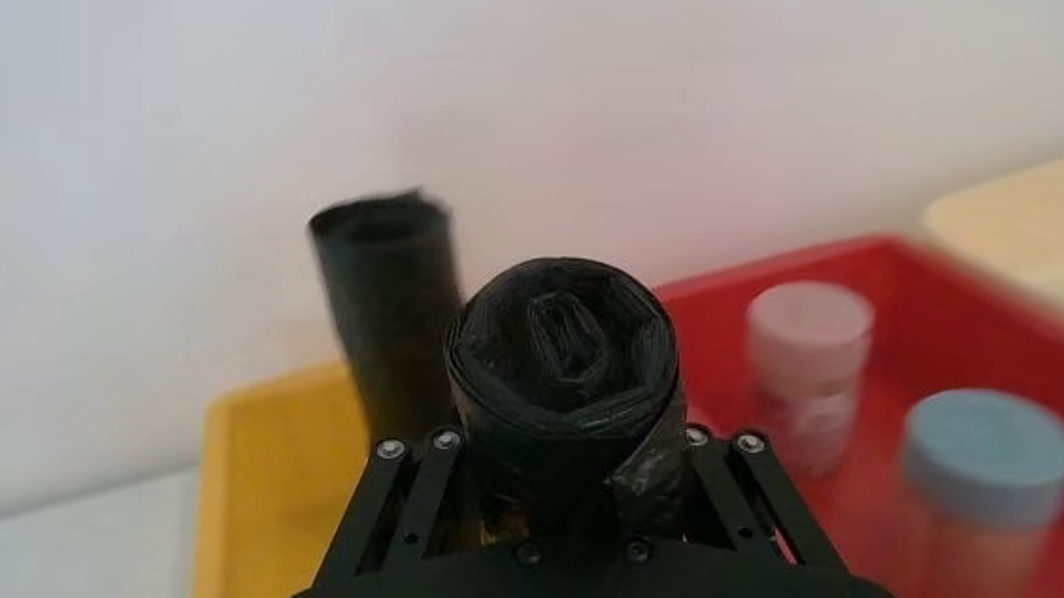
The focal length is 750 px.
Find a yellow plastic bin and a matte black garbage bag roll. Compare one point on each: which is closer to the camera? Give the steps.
Yellow plastic bin: pixel (287, 446), depth ≈ 37.0 cm
Matte black garbage bag roll: pixel (561, 351), depth ≈ 13.8 cm
Compare the depths: 13.8 < 37.0
Closer: matte black garbage bag roll
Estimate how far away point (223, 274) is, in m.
0.373
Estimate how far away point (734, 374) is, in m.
0.425
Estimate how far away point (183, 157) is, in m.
0.334
